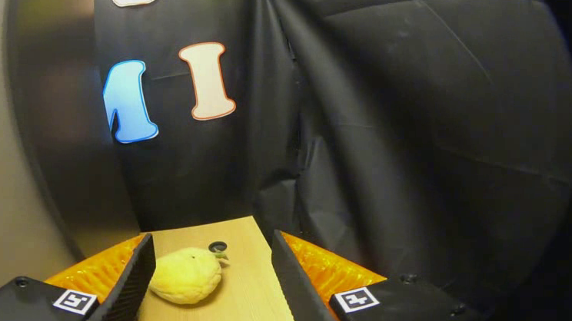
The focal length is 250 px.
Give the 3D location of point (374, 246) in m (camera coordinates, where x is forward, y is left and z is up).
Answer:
(0.631, -0.266, -0.273)

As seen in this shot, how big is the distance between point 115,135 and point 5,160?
0.553 m

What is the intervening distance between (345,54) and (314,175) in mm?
466

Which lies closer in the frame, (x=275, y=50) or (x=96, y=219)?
(x=96, y=219)

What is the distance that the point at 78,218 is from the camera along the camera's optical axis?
250mm

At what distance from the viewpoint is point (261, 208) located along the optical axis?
0.989 m

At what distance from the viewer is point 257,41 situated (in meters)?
0.826

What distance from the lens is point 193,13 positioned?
69.0cm

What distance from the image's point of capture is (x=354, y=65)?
0.587 metres

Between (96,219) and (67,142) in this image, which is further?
(96,219)

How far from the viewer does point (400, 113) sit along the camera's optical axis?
20.15 inches

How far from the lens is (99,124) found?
0.390 meters

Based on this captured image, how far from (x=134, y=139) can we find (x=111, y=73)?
261 millimetres

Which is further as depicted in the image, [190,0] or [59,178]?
[190,0]

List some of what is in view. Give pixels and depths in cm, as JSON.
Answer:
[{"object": "yellow fruit", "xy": [185, 275], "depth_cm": 43.4}]

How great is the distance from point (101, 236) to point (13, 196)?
215 mm

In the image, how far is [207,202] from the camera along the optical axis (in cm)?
90.0

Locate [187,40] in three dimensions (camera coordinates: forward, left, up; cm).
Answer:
(71.2, 32.0, 48.0)
